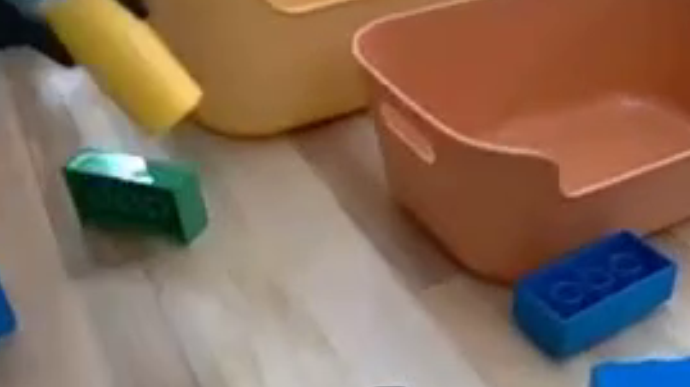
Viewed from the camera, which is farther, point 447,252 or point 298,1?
point 298,1

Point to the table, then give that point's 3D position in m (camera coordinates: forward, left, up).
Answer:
[214, 383], at (0.333, 0.051, -0.075)

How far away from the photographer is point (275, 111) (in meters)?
0.477

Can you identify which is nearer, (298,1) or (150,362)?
(150,362)

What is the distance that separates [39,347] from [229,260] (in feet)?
0.292

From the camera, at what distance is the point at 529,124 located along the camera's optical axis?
0.473 metres

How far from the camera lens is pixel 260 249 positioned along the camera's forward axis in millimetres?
406

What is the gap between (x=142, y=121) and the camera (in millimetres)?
343

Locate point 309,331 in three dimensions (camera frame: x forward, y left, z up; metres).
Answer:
(0.354, 0.014, -0.059)

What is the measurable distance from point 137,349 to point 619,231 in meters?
0.213

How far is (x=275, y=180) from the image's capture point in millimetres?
455

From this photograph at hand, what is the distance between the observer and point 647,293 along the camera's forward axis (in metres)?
0.332

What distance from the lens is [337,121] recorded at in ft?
1.655

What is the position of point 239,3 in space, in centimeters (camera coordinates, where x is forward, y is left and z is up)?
(43.3, 4.9, 9.2)

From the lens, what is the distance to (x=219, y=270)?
0.395 m

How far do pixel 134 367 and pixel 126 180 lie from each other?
9.7 centimetres

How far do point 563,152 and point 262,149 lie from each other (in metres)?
0.167

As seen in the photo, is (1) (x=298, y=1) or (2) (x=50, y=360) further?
(1) (x=298, y=1)
